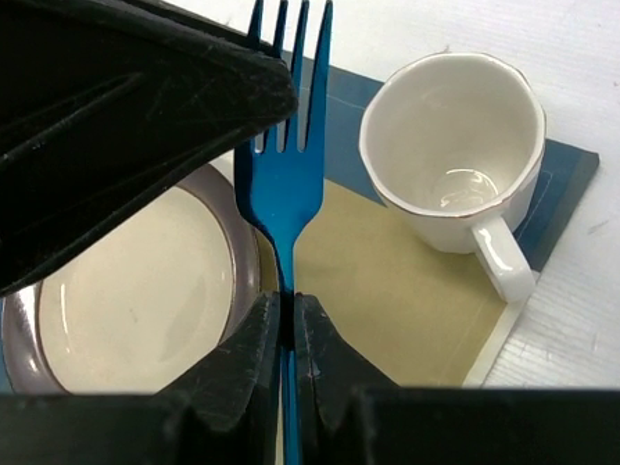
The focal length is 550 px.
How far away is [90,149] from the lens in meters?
0.107

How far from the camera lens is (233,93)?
117 millimetres

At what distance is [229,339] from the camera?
10.5cm

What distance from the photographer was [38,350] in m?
0.409

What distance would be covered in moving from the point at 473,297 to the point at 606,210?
0.093 metres

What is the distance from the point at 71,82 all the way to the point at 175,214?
1.040ft

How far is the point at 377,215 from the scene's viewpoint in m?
0.370

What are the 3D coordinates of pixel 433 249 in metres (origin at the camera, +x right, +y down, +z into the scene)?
(0.078, 0.011, 0.352)

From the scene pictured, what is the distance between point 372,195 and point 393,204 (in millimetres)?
120

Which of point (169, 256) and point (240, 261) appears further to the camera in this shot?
point (169, 256)

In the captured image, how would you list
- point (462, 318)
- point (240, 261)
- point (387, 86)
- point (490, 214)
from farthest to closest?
point (240, 261), point (462, 318), point (387, 86), point (490, 214)

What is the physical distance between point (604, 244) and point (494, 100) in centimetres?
12.1

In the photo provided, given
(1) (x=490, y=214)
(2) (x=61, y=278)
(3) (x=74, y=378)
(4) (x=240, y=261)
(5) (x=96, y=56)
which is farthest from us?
(2) (x=61, y=278)

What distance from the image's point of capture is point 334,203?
0.382m

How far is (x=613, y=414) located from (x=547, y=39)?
1.272ft

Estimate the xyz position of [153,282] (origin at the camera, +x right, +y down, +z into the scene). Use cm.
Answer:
(-11.7, 3.7, 40.3)

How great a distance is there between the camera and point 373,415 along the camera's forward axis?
0.039 metres

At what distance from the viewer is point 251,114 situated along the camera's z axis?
121 millimetres

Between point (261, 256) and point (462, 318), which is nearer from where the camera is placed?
point (462, 318)

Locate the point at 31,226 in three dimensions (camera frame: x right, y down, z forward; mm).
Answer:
(-58, -1, 110)

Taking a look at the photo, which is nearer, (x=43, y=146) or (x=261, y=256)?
(x=43, y=146)

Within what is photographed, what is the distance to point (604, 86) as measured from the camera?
1.138 feet

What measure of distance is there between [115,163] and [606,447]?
10.1 centimetres
